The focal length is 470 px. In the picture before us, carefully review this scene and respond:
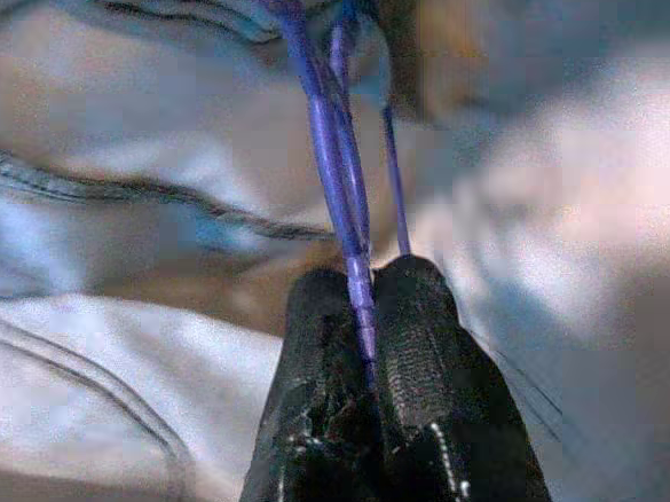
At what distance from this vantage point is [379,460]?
0.063 meters

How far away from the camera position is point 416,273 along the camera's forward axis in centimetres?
8.1

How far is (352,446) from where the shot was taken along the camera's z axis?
61 millimetres

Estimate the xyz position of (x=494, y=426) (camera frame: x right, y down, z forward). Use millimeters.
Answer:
(21, 23, 61)

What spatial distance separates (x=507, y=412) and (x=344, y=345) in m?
0.025

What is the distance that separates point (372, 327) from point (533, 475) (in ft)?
0.100

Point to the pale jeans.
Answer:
(115, 328)

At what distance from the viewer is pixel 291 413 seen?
0.202ft

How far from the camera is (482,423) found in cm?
6.0

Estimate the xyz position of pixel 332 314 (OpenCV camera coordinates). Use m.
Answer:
(0.000, 0.010, 0.076)

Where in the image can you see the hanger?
(339, 201)

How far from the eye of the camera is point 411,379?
6.2 centimetres

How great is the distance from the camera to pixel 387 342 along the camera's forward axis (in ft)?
0.223

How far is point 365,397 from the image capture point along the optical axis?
6.6 cm

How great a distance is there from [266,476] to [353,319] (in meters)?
0.028
